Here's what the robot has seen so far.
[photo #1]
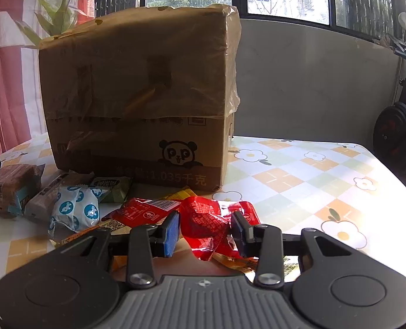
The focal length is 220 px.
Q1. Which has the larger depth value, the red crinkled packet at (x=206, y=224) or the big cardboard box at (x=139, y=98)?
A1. the big cardboard box

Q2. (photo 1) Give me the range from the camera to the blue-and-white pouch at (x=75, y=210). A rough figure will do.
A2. 0.19 meters

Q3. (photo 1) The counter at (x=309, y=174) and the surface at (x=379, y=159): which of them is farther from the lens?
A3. the surface at (x=379, y=159)

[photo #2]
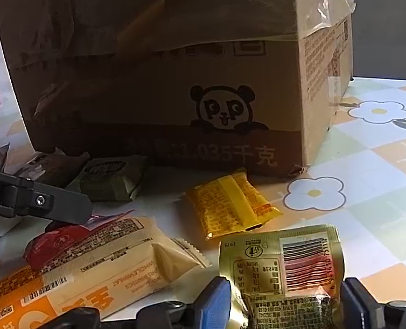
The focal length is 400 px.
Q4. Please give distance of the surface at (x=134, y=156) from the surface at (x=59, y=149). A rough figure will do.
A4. 0.10 meters

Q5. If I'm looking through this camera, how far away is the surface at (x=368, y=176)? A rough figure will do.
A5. 0.25 meters

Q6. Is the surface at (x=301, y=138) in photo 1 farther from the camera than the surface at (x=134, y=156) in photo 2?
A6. yep

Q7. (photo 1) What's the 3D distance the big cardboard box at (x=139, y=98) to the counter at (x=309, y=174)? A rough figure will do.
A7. 0.26 meters

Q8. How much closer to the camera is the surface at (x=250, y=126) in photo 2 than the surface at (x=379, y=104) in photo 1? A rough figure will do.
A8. 1.02 meters

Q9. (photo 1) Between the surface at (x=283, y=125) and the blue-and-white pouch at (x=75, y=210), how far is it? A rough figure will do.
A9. 1.54 meters

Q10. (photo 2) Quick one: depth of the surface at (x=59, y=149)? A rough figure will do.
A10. 0.36 meters

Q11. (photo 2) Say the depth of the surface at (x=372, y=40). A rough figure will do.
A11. 1.36 meters

